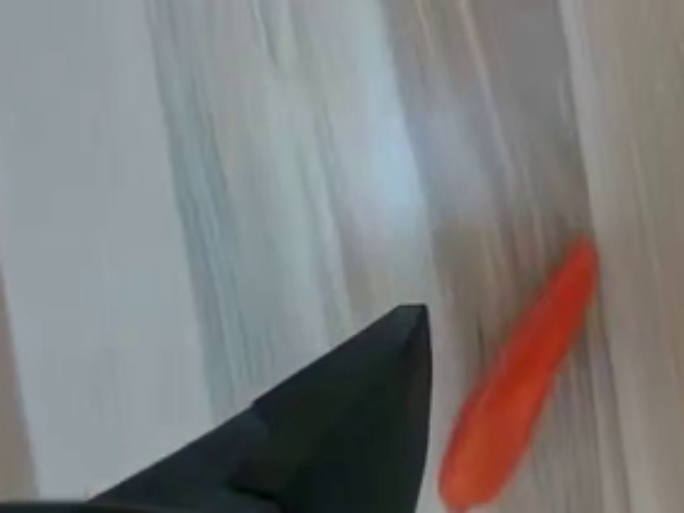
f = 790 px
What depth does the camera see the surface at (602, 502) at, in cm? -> 15.6 centimetres.
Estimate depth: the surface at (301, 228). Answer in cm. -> 17.2 centimetres.
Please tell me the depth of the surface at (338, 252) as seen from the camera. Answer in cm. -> 17.0 centimetres.
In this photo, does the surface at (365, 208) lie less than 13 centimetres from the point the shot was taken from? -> No.
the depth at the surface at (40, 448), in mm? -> 195 millimetres.
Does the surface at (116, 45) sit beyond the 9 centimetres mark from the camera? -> Yes.
